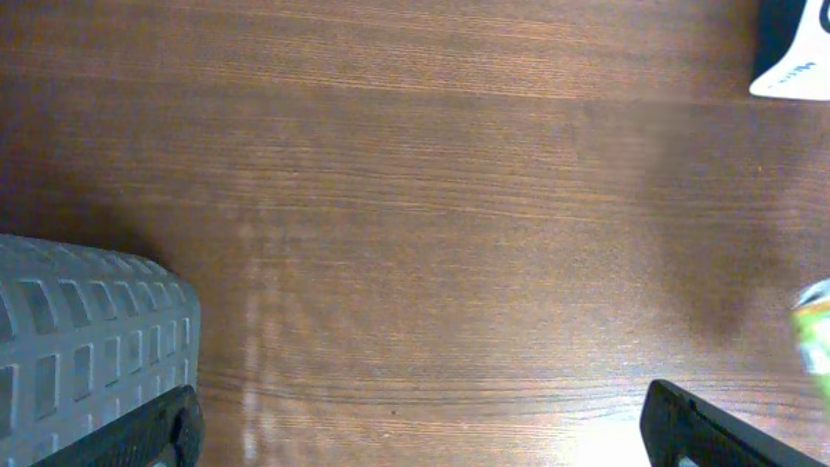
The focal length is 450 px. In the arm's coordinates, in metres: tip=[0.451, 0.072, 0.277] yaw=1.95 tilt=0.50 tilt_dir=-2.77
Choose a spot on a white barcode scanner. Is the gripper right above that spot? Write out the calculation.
White barcode scanner: pixel (812, 29)
Where the gripper would land: (423, 304)
Offset right in the picture ≈ 0.281 m
Offset up in the picture ≈ 0.206 m
Picture right, in the arm's axes = (cos(yaw), sin(yaw)) = (cos(1.95), sin(1.95)) = (-0.370, 0.929)
Picture up, in the arm's axes = (-sin(yaw), cos(yaw)) = (-0.929, -0.370)
Move = offset right × picture right + offset up × picture up = 0.281 × (-0.370, 0.929) + 0.206 × (-0.929, -0.370) = (-0.295, 0.185) m
Goal = tip + move = (0.451, 0.072) + (-0.295, 0.185) = (0.156, 0.257) m
Distance to move = √((-0.295)² + 0.185²) = 0.348 m
Lined up (within 0.02 m)? 0.348 ≥ 0.02, so no
